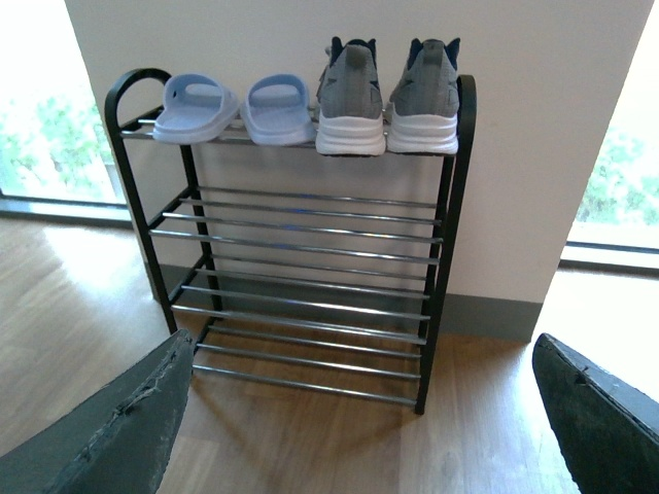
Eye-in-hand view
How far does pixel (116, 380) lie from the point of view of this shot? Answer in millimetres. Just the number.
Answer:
79
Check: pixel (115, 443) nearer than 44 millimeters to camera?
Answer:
No
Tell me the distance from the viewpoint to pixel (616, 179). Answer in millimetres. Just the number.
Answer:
1177
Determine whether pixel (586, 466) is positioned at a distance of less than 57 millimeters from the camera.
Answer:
No
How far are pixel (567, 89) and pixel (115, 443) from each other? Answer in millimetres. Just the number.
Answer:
682
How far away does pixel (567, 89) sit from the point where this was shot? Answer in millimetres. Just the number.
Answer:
575
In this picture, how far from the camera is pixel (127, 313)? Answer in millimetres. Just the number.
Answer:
1085
